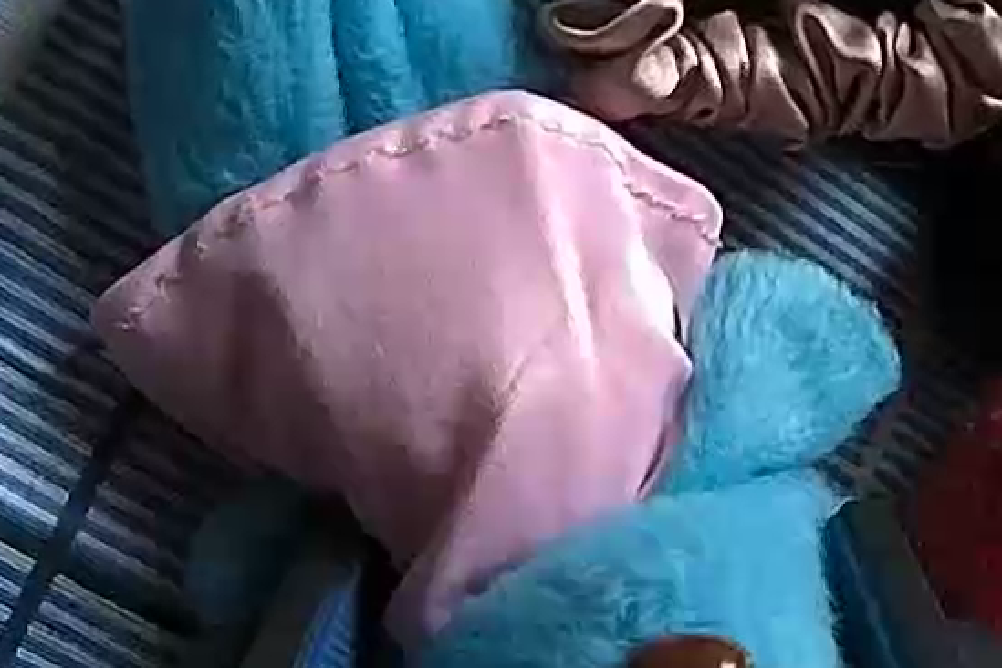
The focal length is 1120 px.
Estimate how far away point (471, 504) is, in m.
0.101
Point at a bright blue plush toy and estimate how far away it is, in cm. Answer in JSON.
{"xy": [438, 303], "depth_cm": 10.8}
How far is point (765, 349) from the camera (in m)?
0.119
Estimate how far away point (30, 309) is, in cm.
12.0
